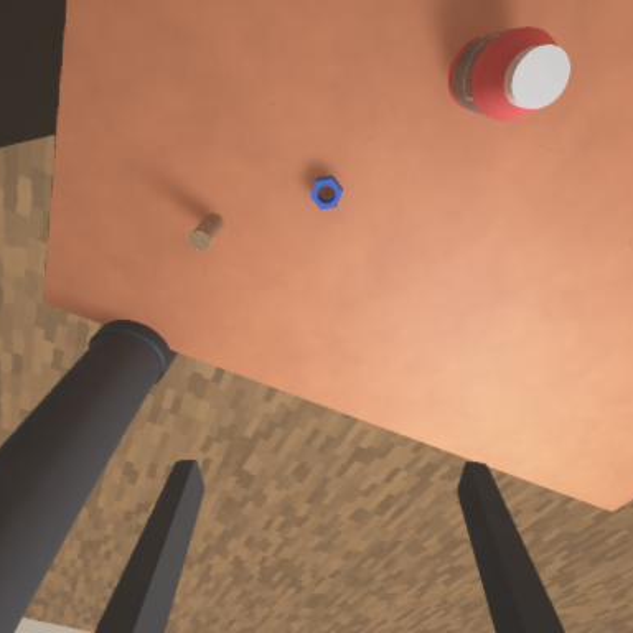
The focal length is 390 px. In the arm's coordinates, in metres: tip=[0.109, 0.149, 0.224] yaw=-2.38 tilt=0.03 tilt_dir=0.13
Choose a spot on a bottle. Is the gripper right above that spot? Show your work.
Bottle: at (508, 73)
Going straight down, the gripper lands at: (340, 202)
Error right in the image ≈ 0.094 m
Error up in the image ≈ 0.104 m
Image right, in the arm's axes = (cos(yaw), sin(yaw)) = (cos(-2.38), sin(-2.38)) = (-0.724, -0.690)
Image up, in the arm's axes = (-sin(yaw), cos(yaw)) = (0.690, -0.724)
Move = error right * image right + error up * image up = 0.094 * (-0.724, -0.690) + 0.104 * (0.690, -0.724) = (0.004, -0.140) m
Goal = tip + move = (0.109, 0.149) + (0.004, -0.140) = (0.113, 0.009) m
Distance to move = sqrt(0.004^2 + (-0.140)^2) = 0.140 m
Lined up (within 0.02 m)? 0.140 >= 0.02, so no
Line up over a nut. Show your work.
Nut: at (320, 200)
Going straight down, the gripper lands at: (340, 202)
Error right in the image ≈ -0.018 m
Error up in the image ≈ 0.005 m
Image right, in the arm's axes = (cos(yaw), sin(yaw)) = (cos(-2.38), sin(-2.38)) = (-0.724, -0.690)
Image up, in the arm's axes = (-sin(yaw), cos(yaw)) = (0.690, -0.724)
Move = error right * image right + error up * image up = -0.018 * (-0.724, -0.690) + 0.005 * (0.690, -0.724) = (0.016, 0.009) m
Goal = tip + move = (0.109, 0.149) + (0.016, 0.009) = (0.125, 0.158) m
Distance to move = sqrt(0.016^2 + 0.009^2) = 0.018 m
Already lined up (within 0.02 m)? 0.018 < 0.02, so yes
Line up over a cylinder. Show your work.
Cylinder: at (206, 231)
Going straight down, the gripper lands at: (340, 202)
Error right in the image ≈ -0.116 m
Error up in the image ≈ -0.014 m
Image right, in the arm's axes = (cos(yaw), sin(yaw)) = (cos(-2.38), sin(-2.38)) = (-0.724, -0.690)
Image up, in the arm's axes = (-sin(yaw), cos(yaw)) = (0.690, -0.724)
Move = error right * image right + error up * image up = -0.116 * (-0.724, -0.690) + (-0.014) * (0.690, -0.724) = (0.074, 0.090) m
Goal = tip + move = (0.109, 0.149) + (0.074, 0.090) = (0.183, 0.239) m
Distance to move = sqrt(0.074^2 + 0.090^2) = 0.117 m
Already lined up (within 0.02 m)? 0.117 >= 0.02, so no
